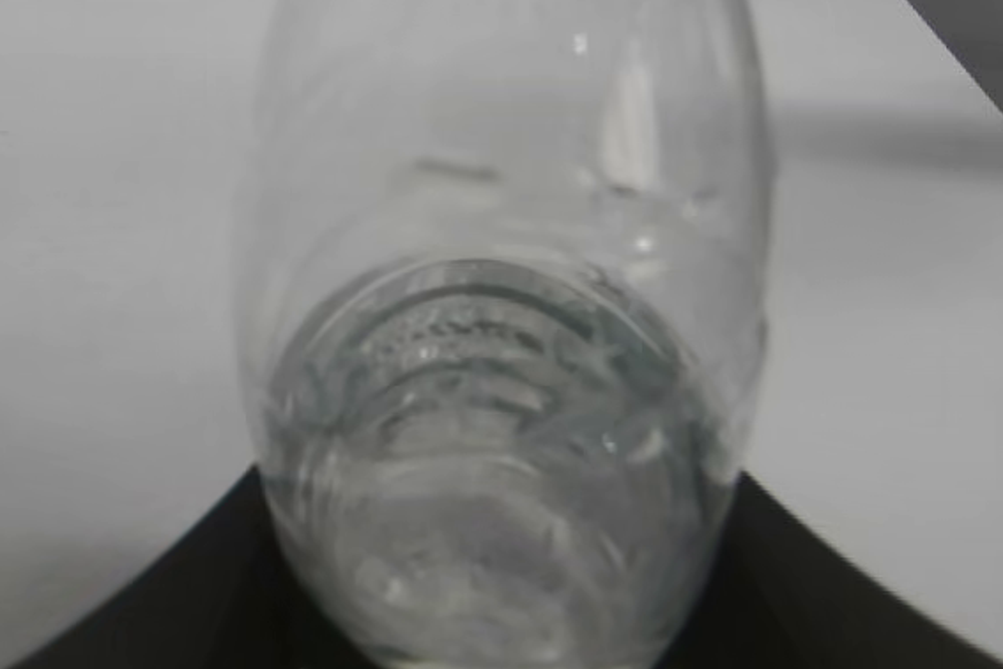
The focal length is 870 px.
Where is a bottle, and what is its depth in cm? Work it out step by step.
Position in the image: (505, 209)
Edges: (237, 272), (763, 272)
Apparent size = 763 − 237 = 526 px
True size ≈ 16.1 cm
Depth = focal length × true size ÷ apparent size = 870 × 16.1 ÷ 526 = 26.6 cm
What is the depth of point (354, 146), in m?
0.305
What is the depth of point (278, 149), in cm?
30.6
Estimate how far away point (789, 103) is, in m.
0.370
